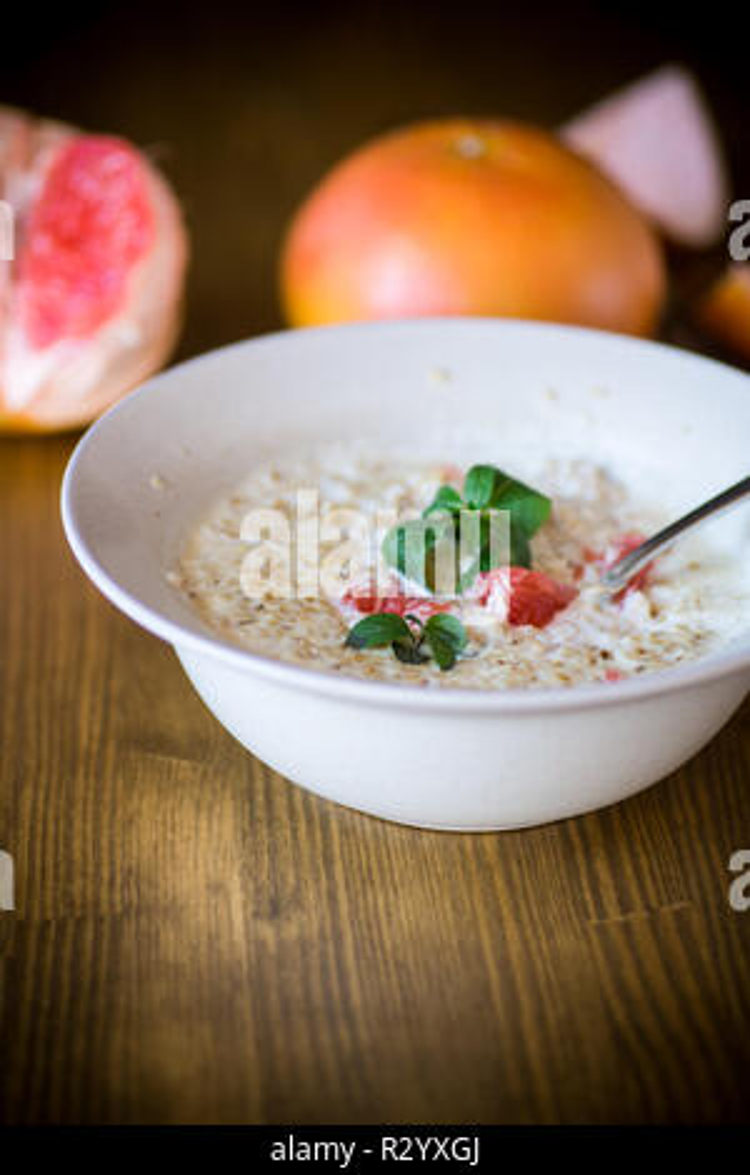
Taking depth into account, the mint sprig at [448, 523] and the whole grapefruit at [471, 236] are 13.7cm apart.
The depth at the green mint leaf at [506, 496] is 45.5cm.
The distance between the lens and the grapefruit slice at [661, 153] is 68.0cm.
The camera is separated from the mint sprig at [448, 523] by 44.7cm.
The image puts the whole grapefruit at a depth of 55.2cm.
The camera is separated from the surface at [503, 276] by 55.3cm.
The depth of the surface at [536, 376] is 51.4cm.
